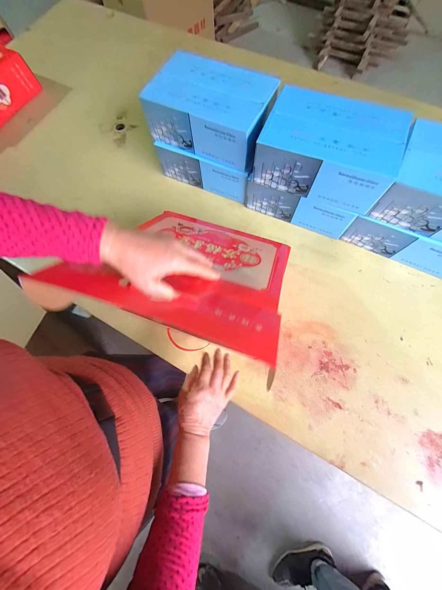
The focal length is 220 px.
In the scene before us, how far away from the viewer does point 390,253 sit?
2.023ft

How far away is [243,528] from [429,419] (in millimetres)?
980

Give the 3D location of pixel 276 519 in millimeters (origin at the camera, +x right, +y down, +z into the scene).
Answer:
(253, 1018, 1020)

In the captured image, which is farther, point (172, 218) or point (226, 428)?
point (226, 428)

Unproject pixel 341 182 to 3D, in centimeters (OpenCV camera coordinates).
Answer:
(26.9, -24.9, 49.9)

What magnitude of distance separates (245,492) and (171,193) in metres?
1.32

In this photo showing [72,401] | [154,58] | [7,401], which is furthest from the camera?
[154,58]

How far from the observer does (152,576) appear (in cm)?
25.8

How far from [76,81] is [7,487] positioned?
1.37m

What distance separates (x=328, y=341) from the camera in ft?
1.90

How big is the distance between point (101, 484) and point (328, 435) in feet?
1.62

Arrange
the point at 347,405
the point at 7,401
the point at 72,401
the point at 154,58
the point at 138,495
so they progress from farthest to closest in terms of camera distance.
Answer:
the point at 154,58 → the point at 347,405 → the point at 138,495 → the point at 72,401 → the point at 7,401

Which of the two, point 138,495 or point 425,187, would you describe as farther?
point 425,187

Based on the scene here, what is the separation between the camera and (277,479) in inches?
42.07

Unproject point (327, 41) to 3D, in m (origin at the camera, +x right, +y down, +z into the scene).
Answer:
(0.798, -1.899, 1.684)

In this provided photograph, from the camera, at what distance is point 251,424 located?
1.13 m

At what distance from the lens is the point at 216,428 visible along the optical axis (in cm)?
111.0

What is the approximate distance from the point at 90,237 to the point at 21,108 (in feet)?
3.44

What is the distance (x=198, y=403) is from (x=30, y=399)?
244 millimetres

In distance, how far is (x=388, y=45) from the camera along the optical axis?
1655 mm

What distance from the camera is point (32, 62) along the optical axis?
956mm

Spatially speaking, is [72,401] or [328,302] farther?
[328,302]

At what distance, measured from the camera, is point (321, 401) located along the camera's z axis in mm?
539
